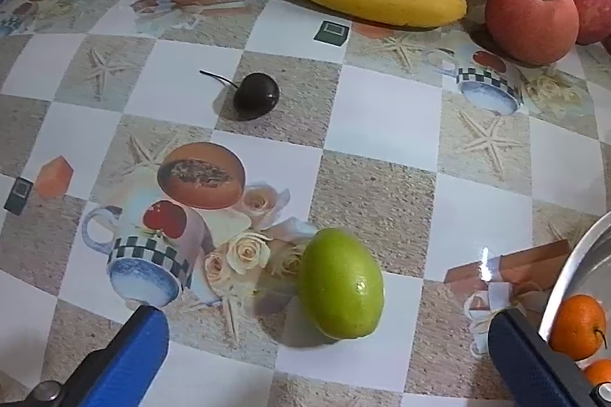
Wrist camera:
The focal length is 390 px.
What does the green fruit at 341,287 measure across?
Approx. 1.4 inches.
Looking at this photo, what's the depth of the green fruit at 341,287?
Approx. 6.2 inches.
